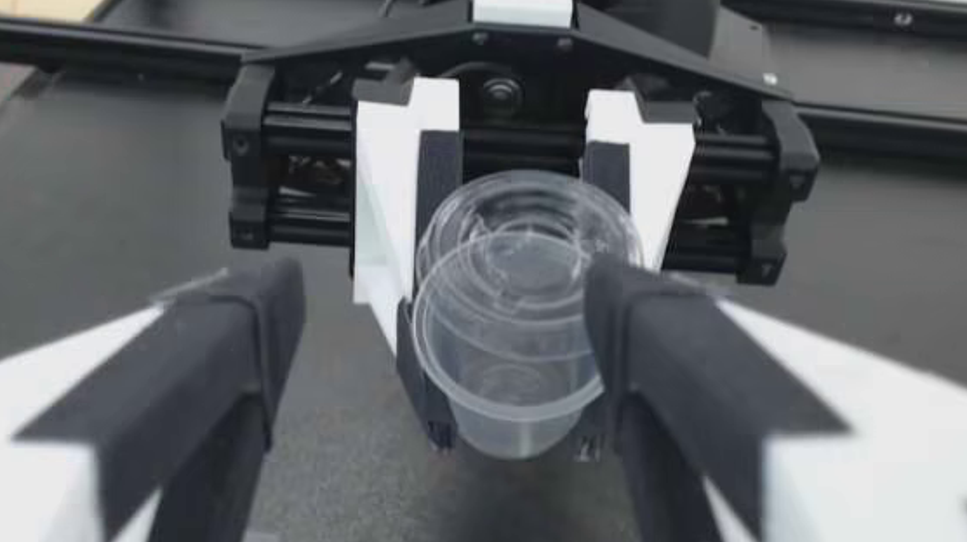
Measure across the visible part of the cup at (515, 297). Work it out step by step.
Real span ~ 6.0 cm
Endpoints: (473, 445), (552, 173)
Span in pixels = sqrt((552 - 473)**2 + (445 - 173)**2) = 283 px
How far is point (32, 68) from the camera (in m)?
0.676
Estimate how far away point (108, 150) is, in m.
0.594
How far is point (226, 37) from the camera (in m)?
0.718
